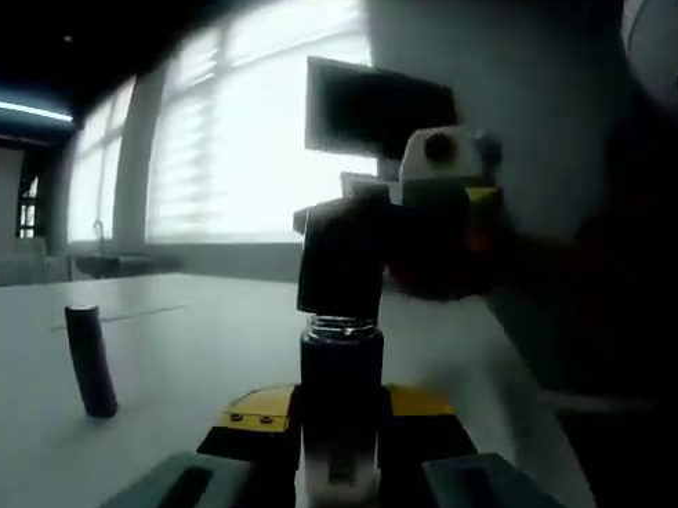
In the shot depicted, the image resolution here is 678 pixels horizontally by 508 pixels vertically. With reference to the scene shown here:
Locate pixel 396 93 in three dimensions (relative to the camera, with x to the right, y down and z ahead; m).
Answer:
(0.219, -0.596, 0.962)

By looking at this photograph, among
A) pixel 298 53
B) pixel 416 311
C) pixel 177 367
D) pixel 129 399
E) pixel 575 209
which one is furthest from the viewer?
pixel 298 53

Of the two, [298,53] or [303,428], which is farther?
[298,53]

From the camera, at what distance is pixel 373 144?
3.145ft

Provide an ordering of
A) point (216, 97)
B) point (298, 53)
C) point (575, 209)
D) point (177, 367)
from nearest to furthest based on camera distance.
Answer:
point (177, 367) < point (575, 209) < point (298, 53) < point (216, 97)

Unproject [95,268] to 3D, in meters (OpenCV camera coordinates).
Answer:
(-1.938, 0.094, 1.765)

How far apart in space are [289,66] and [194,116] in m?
0.75

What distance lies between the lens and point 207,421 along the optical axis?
0.553 ft

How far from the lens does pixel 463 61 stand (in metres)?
1.01

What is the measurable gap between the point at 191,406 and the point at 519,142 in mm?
1266

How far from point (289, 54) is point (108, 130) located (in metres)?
2.26

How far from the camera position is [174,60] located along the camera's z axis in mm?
1752

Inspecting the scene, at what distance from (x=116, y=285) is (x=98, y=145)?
111.61 inches

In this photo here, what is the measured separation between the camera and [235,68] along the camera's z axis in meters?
1.50

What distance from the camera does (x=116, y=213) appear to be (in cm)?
203.7

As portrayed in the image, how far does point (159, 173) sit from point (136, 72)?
146.7 cm

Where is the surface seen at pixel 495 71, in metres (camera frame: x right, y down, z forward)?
(0.680, -0.794, 0.962)

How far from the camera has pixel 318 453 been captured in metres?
0.10

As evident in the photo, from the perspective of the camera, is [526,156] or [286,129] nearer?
[526,156]

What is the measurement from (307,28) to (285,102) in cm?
51.9

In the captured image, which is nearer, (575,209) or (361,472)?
(361,472)

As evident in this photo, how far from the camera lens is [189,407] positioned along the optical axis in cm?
18.1

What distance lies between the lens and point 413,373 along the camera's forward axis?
280 mm
